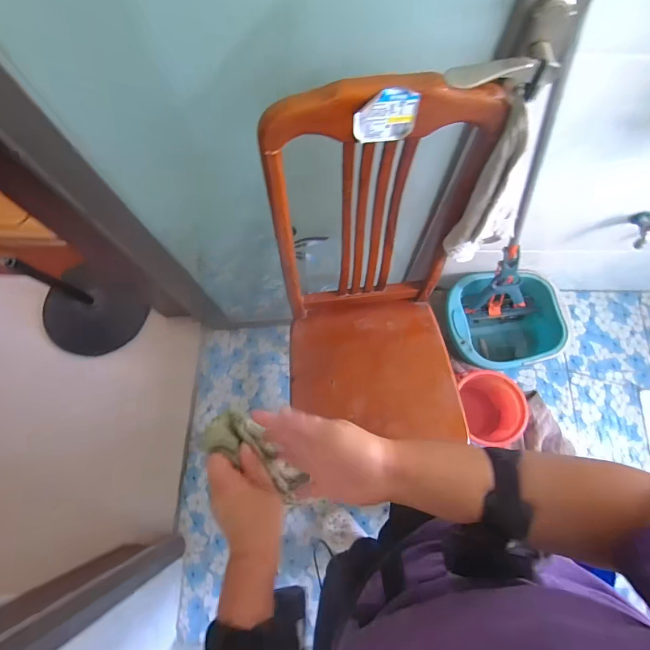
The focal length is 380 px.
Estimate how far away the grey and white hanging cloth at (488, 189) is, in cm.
58.1
